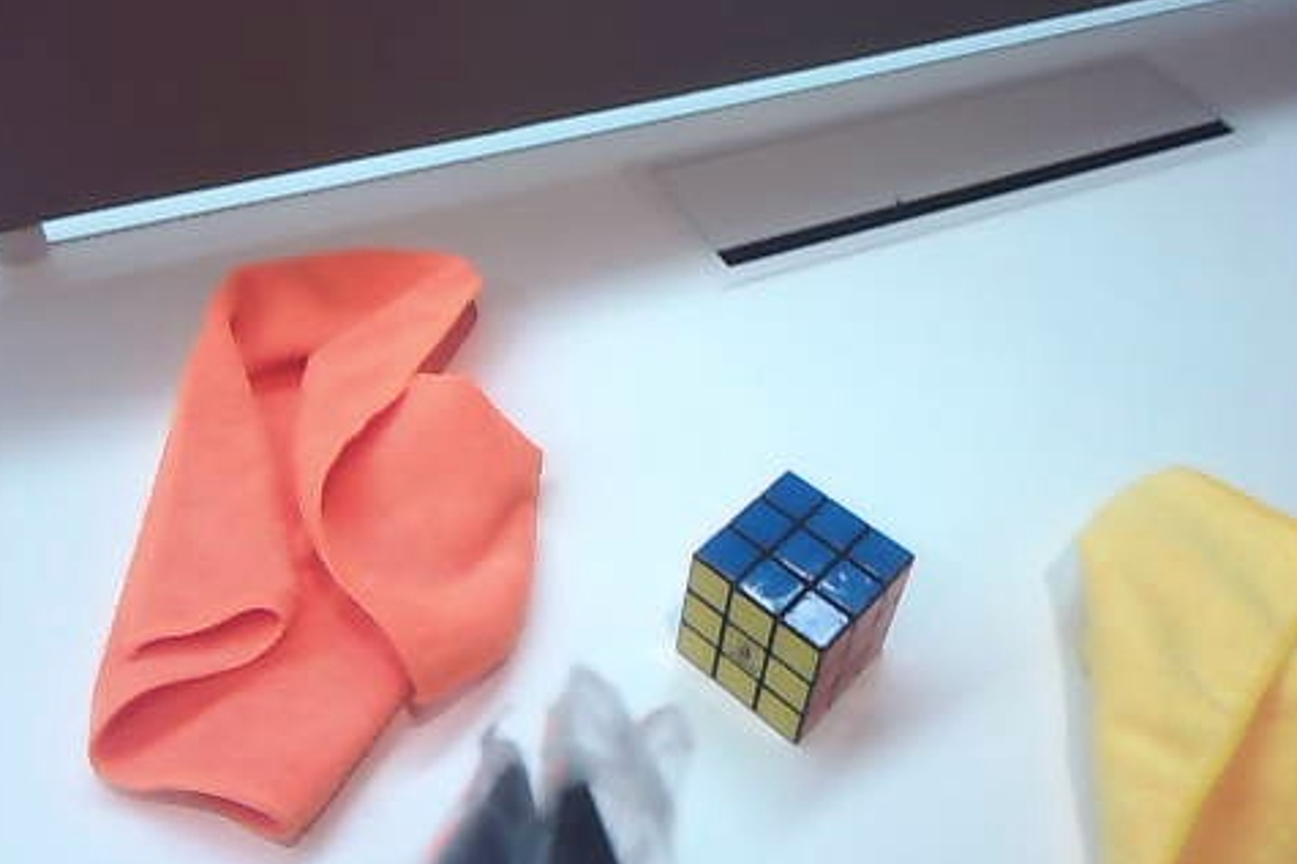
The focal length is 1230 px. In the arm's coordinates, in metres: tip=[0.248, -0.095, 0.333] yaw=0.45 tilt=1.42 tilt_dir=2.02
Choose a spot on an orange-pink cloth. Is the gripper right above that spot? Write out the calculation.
Orange-pink cloth: at (320, 516)
Going straight down, the gripper lands: below the image
Offset right in the image ~ -0.108 m
Offset up in the image ~ 0.257 m
Image right, in the arm's axes = (cos(yaw), sin(yaw)) = (cos(0.45), sin(0.45)) = (0.900, 0.435)
Image up, in the arm's axes = (-sin(yaw), cos(yaw)) = (-0.435, 0.900)
Move = offset right * image right + offset up * image up = -0.108 * (0.900, 0.435) + 0.257 * (-0.435, 0.900) = (-0.209, 0.184) m
Target = tip + move = (0.248, -0.095) + (-0.209, 0.184) = (0.039, 0.089) m
Length of the move = sqrt((-0.209)**2 + 0.184**2) = 0.278 m
Lined up (within 0.02 m)? 0.278 >= 0.02, so no
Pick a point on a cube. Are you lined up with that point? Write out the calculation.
Cube: at (799, 598)
Going straight down, the gripper lands: below the image
Offset right in the image ~ 0.062 m
Offset up in the image ~ 0.225 m
Image right, in the arm's axes = (cos(yaw), sin(yaw)) = (cos(0.45), sin(0.45)) = (0.900, 0.435)
Image up, in the arm's axes = (-sin(yaw), cos(yaw)) = (-0.435, 0.900)
Move = offset right * image right + offset up * image up = 0.062 * (0.900, 0.435) + 0.225 * (-0.435, 0.900) = (-0.042, 0.229) m
Target = tip + move = (0.248, -0.095) + (-0.042, 0.229) = (0.206, 0.134) m
Length of the move = sqrt((-0.042)**2 + 0.229**2) = 0.233 m
Lined up (within 0.02 m)? 0.233 >= 0.02, so no
